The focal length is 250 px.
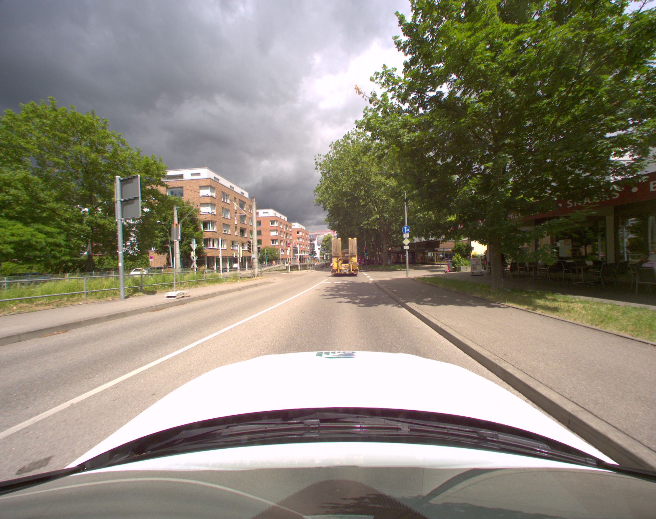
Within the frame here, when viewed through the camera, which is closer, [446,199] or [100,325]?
[100,325]

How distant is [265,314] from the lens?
23.2ft

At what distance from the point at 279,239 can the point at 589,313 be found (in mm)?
72705

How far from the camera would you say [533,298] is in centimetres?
730

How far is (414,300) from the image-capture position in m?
8.03

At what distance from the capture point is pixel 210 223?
39614mm

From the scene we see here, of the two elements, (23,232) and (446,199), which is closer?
(446,199)

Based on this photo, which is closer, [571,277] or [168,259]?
[571,277]

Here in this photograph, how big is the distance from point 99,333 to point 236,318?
2.77m

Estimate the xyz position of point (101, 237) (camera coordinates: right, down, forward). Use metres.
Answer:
(-17.71, -1.53, 18.81)

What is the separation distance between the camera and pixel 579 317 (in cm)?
509

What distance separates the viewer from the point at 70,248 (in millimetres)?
18017

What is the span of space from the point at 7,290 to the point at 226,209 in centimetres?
3951

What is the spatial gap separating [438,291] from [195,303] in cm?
938

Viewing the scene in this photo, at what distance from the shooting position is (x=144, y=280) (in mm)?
12066

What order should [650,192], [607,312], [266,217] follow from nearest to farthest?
[607,312]
[650,192]
[266,217]

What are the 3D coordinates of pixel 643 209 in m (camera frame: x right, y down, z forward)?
(11.83, -1.81, 9.32)

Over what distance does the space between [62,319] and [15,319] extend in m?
1.33

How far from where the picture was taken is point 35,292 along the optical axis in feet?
26.2

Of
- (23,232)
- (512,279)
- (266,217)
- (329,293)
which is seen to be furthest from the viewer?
(266,217)

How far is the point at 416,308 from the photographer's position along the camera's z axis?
6831 millimetres

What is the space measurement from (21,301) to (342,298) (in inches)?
404

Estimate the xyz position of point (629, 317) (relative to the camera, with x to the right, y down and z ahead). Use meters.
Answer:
(5.92, 1.17, 4.89)
